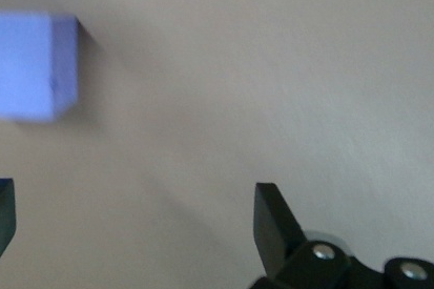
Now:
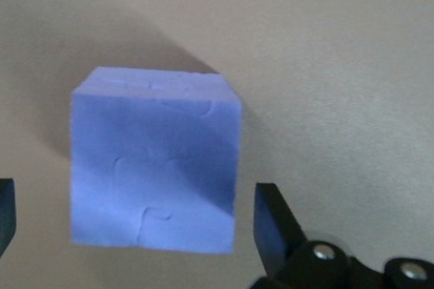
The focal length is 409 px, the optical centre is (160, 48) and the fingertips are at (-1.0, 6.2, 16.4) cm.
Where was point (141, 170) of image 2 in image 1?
out of view
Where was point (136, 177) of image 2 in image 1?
out of view
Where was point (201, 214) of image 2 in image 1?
[28, 87]
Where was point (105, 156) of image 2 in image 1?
out of view
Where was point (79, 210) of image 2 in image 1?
out of view
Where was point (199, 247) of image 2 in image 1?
[27, 109]
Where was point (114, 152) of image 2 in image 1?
out of view
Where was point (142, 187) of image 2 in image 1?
out of view
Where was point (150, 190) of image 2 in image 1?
out of view
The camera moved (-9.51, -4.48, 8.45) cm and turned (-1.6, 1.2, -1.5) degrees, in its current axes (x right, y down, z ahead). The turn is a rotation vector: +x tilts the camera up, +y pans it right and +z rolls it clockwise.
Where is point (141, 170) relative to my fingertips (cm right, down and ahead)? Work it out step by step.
Same point in image 1: out of view, so can't triangulate
Depth by eye ≈ 14.5 cm
Right of the camera = (x − centre x) × depth ÷ focal length = (141 − 160) × 14.5 ÷ 409 = -0.7 cm
Down from the camera = (y − centre y) × depth ÷ focal length = (170 − 48) × 14.5 ÷ 409 = 4.3 cm
From the fingertips = (right, down, depth) − fingertips = (-0.7, 4.3, 14.5) − (-1.0, 6.2, 16.4) = (0.3, -1.9, -1.9) cm
Would the fingertips close on that exact spot? no
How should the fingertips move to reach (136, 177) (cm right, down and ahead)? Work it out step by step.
Same point in image 1: out of view, so can't triangulate
Depth by eye ≈ 14.5 cm
Right of the camera = (x − centre x) × depth ÷ focal length = (136 − 160) × 14.5 ÷ 409 = -0.9 cm
Down from the camera = (y − centre y) × depth ÷ focal length = (177 − 48) × 14.5 ÷ 409 = 4.6 cm
From the fingertips = (right, down, depth) − fingertips = (-0.9, 4.6, 14.5) − (-1.0, 6.2, 16.4) = (0.1, -1.6, -1.9) cm
Would the fingertips close on that exact spot? no
